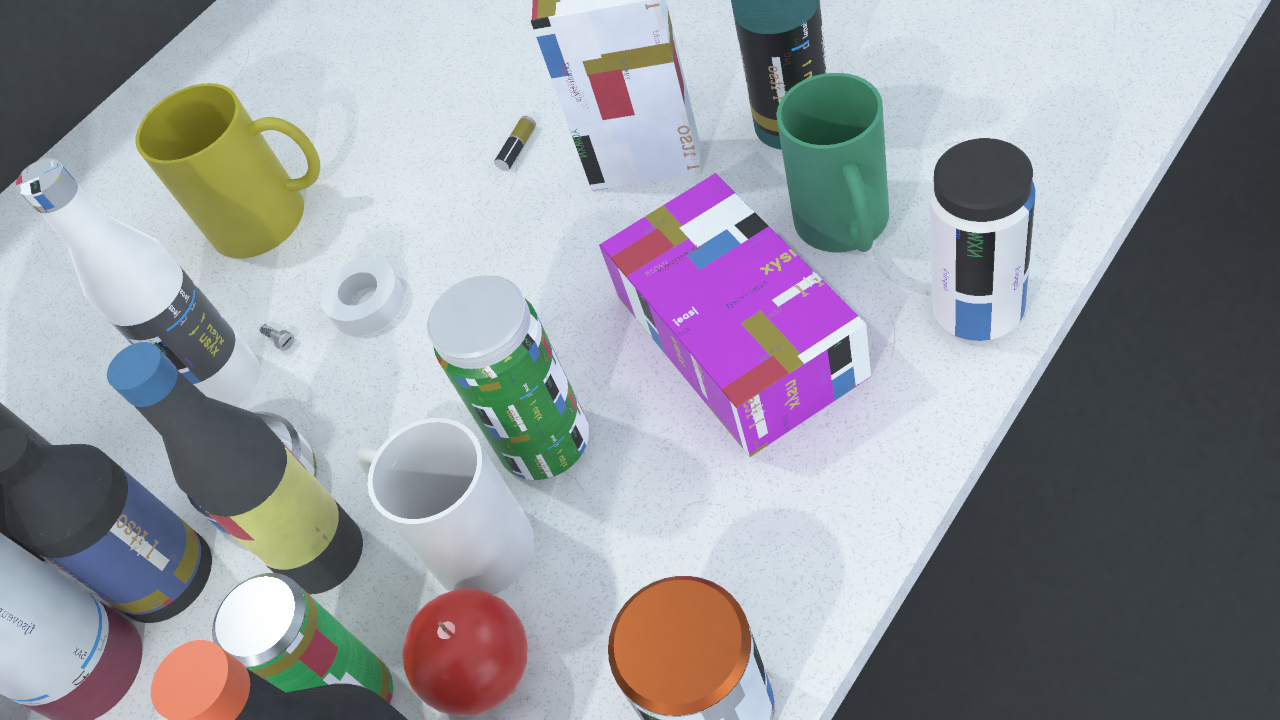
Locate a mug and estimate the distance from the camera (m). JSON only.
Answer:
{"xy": [228, 171], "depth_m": 0.915}

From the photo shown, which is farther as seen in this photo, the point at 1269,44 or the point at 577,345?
the point at 1269,44

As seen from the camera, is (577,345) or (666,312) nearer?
(666,312)

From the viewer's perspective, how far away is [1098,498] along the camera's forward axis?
1558mm

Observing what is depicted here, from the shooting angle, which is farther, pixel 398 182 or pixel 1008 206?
pixel 398 182

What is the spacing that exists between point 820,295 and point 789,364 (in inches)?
2.18

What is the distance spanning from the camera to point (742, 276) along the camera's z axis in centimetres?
78.5

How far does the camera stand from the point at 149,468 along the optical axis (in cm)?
88.2

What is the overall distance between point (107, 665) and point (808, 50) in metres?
0.626

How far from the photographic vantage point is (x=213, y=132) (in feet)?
3.208

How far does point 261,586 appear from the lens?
645 millimetres

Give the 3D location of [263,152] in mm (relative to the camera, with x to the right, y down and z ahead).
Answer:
(-298, -164, 943)

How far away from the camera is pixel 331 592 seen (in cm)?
79.0

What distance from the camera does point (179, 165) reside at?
0.895 metres

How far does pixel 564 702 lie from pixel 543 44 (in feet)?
1.434

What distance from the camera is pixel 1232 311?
167.0cm

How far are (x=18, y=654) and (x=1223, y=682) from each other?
128.0 centimetres

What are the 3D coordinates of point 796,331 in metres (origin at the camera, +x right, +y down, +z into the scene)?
(0.099, -0.018, 0.752)

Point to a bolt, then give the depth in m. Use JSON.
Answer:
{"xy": [278, 337], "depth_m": 0.908}
